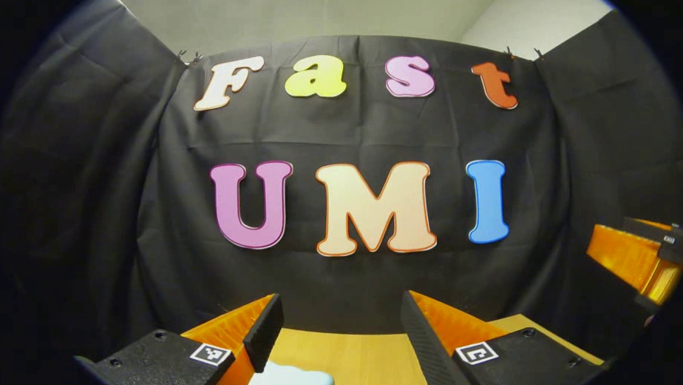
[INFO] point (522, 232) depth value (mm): 627
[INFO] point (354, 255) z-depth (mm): 673
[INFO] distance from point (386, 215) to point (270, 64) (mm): 827
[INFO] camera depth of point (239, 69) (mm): 843
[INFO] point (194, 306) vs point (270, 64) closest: point (194, 306)
